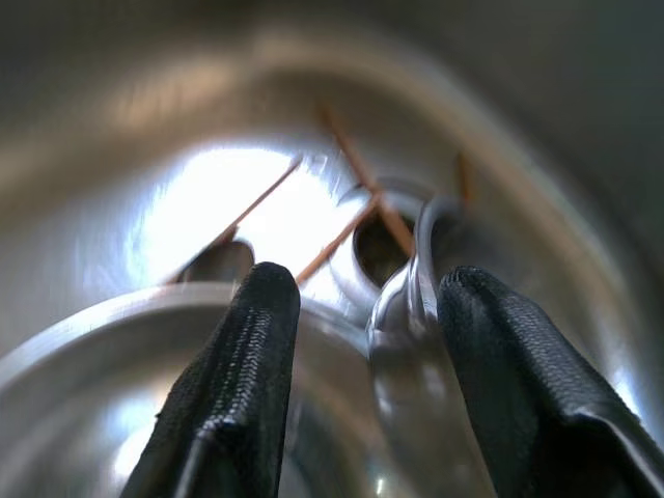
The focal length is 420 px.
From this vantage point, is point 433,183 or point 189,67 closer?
point 189,67

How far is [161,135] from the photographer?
0.239 m

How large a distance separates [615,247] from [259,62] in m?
0.269

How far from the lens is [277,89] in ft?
0.910

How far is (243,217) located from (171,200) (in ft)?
0.130

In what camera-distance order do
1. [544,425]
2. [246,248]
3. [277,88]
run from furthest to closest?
[277,88] → [246,248] → [544,425]

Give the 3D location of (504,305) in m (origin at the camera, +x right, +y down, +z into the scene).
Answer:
(0.031, 0.011, 0.076)

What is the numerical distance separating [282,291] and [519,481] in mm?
51

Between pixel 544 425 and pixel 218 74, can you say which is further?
pixel 218 74

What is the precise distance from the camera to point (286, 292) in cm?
8.5

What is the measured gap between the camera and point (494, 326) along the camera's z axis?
73 millimetres

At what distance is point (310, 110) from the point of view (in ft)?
0.929

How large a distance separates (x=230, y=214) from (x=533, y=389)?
0.201 meters

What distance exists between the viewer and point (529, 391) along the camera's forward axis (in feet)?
0.200

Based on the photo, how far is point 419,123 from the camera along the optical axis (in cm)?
30.8

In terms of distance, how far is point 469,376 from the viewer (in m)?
0.082

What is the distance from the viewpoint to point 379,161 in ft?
0.943

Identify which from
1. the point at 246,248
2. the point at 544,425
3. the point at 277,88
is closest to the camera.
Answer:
the point at 544,425

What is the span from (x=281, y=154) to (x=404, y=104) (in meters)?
0.106

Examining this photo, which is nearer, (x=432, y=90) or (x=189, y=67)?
(x=189, y=67)

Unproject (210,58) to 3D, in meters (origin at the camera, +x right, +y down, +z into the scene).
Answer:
(-0.076, -0.114, 0.258)

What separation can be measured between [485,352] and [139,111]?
0.228 m

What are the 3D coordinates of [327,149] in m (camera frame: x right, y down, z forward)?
(-0.004, -0.062, 0.277)
